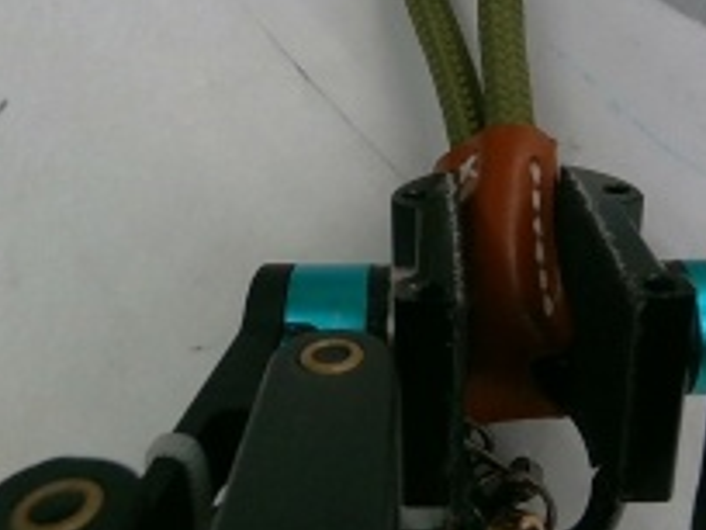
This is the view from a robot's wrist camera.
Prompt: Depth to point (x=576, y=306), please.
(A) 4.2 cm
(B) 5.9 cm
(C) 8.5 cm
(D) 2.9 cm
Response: (C) 8.5 cm

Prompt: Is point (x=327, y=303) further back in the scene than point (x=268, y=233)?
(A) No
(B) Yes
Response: (A) No

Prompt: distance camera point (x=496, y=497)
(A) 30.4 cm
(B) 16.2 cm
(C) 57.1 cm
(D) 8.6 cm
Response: (D) 8.6 cm

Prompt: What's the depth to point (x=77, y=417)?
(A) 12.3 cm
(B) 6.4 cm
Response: (A) 12.3 cm

